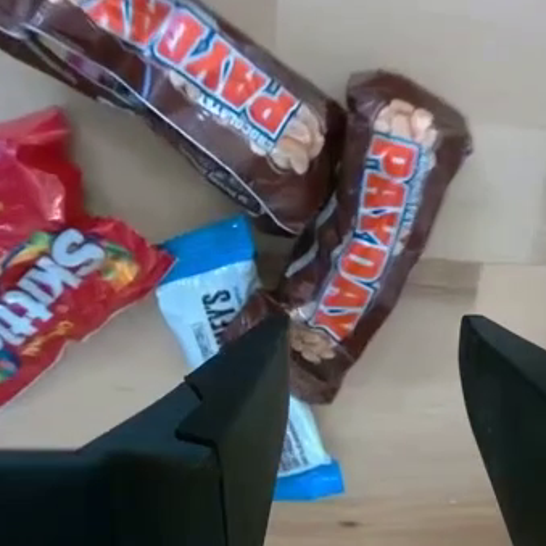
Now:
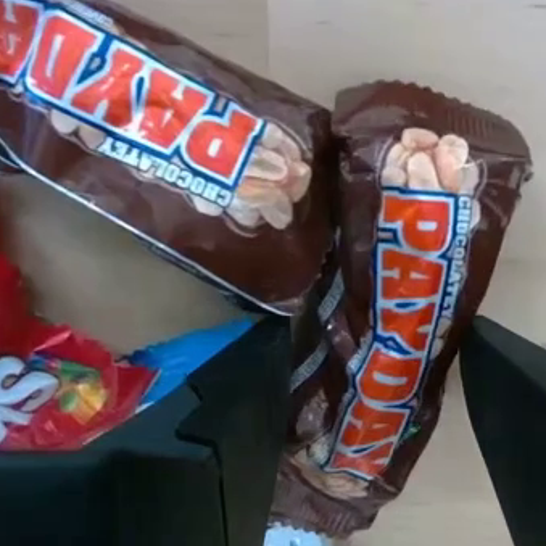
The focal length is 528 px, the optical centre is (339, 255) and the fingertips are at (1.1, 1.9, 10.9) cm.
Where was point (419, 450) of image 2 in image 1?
[377, 326]
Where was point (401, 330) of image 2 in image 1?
[373, 228]
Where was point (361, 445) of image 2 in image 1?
[336, 307]
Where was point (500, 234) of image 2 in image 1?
[447, 180]
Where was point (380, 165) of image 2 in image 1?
[374, 117]
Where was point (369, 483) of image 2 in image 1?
[337, 345]
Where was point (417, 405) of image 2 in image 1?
[380, 287]
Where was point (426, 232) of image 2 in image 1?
[397, 165]
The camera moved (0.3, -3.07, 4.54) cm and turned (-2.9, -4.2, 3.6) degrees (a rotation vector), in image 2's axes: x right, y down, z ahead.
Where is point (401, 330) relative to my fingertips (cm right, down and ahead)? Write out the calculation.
Same point in image 1: (373, 228)
Lens distortion: small
With the camera's turn undone = (373, 228) rotated by (2.9, 4.2, -3.6) degrees = (410, 197)
Shift in y = 197 - 330 = -133 px
Pixels from centre = 197 - 255 = -58 px
Depth = (focal length * move down - pixels from centre * move ahead) / shift = (528 * (-3.07) - (-58) * 4.54) / (-133) = (-1620.96 - (-263.32)) / (-133) = -1357.64 / (-133) = 10.2 cm
Right of the camera = (x - centre x) * depth / focal length = (401 - 339) * 10.2 / 528 = 1.2 cm
Down from the camera = (y - centre y) * depth / focal length = (330 - 255) * 10.2 / 528 = 1.4 cm
From the fingertips = (right, down, depth) - fingertips = (1.2, 1.4, 10.2) - (1.1, 1.9, 10.9) = (0.1, -0.5, -0.7) cm
If I closed now, would that point be between the fingertips? yes
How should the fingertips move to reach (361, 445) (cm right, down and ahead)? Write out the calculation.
Same point in image 1: (336, 307)
Lens distortion: small
With the camera's turn undone = (336, 307) rotated by (2.9, 4.2, -3.6) degrees = (377, 279)
Shift in y = 279 - 445 = -166 px
Pixels from centre = 279 - 255 = 24 px
Depth = (focal length * move down - pixels from centre * move ahead) / shift = (528 * (-3.07) - 24 * 4.54) / (-166) = (-1620.96 - 108.96) / (-166) = -1729.92 / (-166) = 10.4 cm
Right of the camera = (x - centre x) * depth / focal length = (361 - 339) * 10.4 / 528 = 0.4 cm
Down from the camera = (y - centre y) * depth / focal length = (445 - 255) * 10.4 / 528 = 3.7 cm
From the fingertips = (right, down, depth) - fingertips = (0.4, 3.7, 10.4) - (1.1, 1.9, 10.9) = (-0.7, 1.8, -0.5) cm
If I closed now, would that point be between the fingertips? maybe
